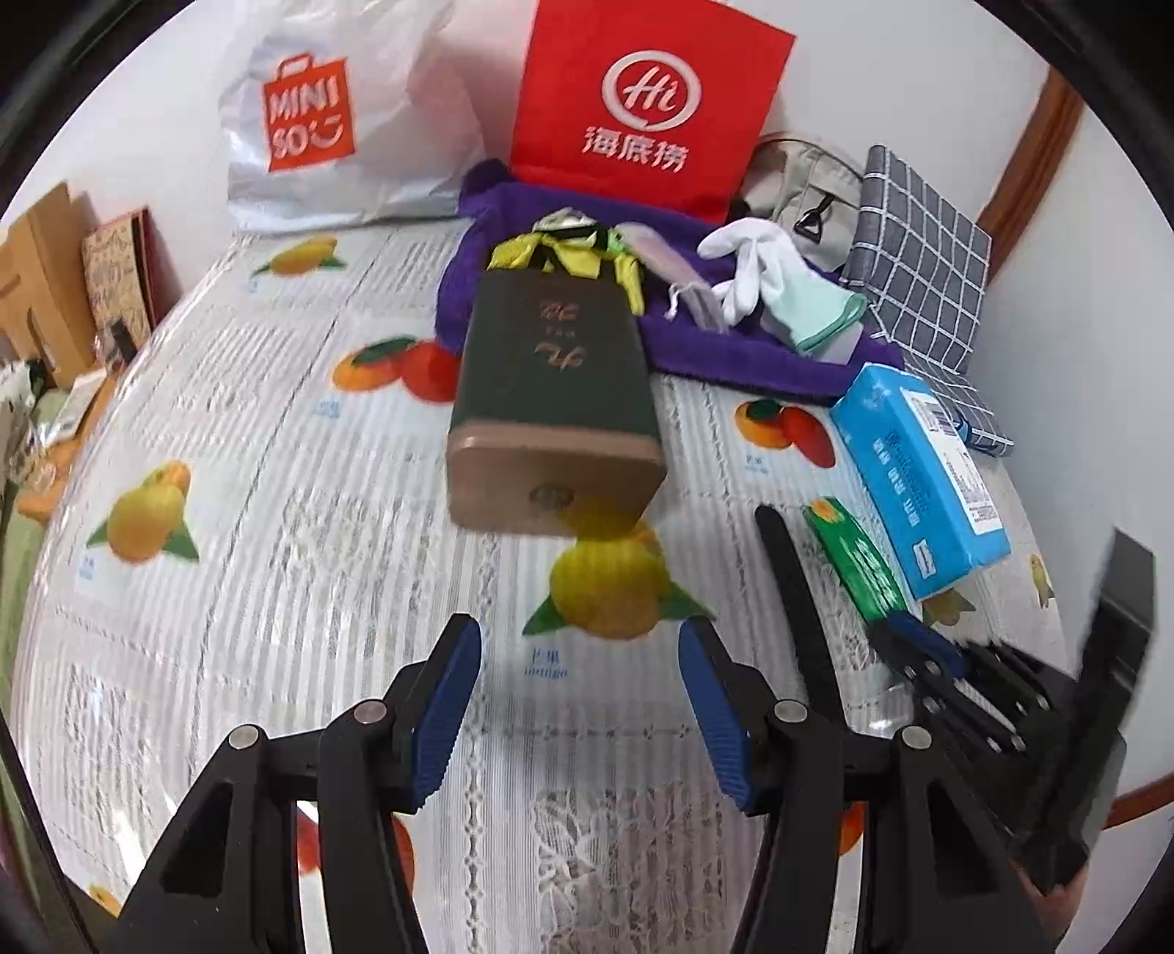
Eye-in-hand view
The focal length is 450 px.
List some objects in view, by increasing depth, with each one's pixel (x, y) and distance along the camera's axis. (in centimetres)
1. cardboard box: [555, 428], 15.4 cm
2. blue box: [941, 521], 20.6 cm
3. white glove: [766, 254], 28.8 cm
4. purple towel: [502, 208], 30.6 cm
5. beige bag: [806, 186], 34.7 cm

